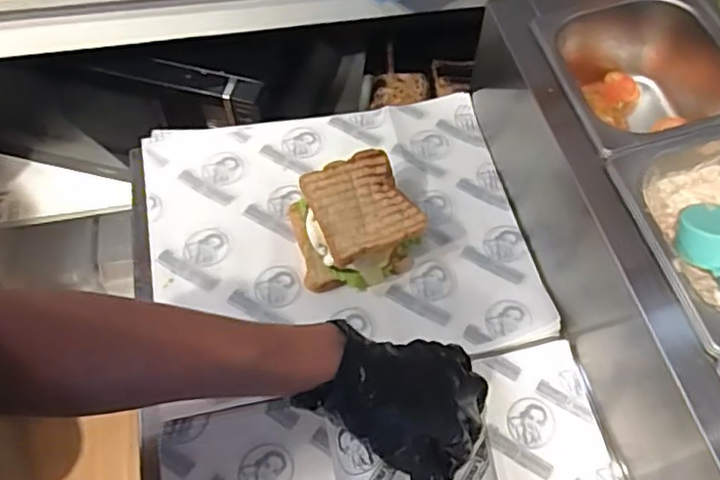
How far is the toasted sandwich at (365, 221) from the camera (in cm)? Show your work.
Edges: (303, 265), (427, 216)
Actual size ≈ 12.5 cm
Size in the image = sqrt((427 - 303)^2 + (265 - 216)^2) = 133 px
Focal length ≈ 630 px
Depth = focal length * actual size / size in the image = 630 * 12.5 / 133 = 59.2 cm
